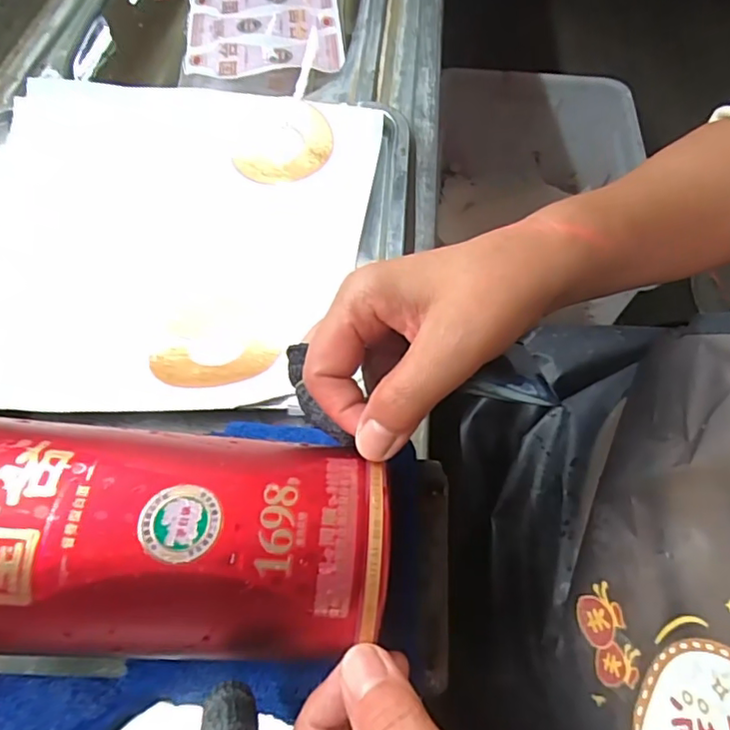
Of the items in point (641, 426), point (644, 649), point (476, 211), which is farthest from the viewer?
point (476, 211)

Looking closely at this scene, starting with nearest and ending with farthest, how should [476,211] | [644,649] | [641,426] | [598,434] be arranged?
1. [644,649]
2. [641,426]
3. [598,434]
4. [476,211]

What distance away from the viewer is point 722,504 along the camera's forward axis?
0.654 ft

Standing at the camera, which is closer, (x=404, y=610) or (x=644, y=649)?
(x=644, y=649)

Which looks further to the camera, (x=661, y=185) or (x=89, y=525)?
(x=661, y=185)

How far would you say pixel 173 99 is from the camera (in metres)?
0.471

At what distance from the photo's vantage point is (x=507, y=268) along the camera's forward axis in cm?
21.8

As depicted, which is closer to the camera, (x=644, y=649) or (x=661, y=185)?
(x=644, y=649)

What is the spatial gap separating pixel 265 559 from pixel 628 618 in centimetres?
15.4

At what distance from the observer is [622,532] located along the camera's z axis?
242mm

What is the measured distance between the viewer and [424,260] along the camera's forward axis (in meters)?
0.228

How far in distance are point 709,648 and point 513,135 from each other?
1.233 meters

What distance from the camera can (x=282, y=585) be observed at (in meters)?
0.201

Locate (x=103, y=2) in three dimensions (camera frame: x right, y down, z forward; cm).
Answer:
(-31.7, -44.5, 67.9)

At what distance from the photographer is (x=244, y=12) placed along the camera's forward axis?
60.6cm

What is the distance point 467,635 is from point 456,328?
0.686 ft

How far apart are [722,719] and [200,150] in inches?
19.12

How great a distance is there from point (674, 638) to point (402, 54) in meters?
0.516

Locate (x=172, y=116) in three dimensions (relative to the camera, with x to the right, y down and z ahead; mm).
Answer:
(-158, -208, 463)

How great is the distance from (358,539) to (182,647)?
73 mm

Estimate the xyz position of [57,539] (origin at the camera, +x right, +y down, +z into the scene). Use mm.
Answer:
(-100, 56, 197)

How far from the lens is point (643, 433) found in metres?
0.253

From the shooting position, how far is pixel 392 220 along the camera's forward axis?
1.301 feet
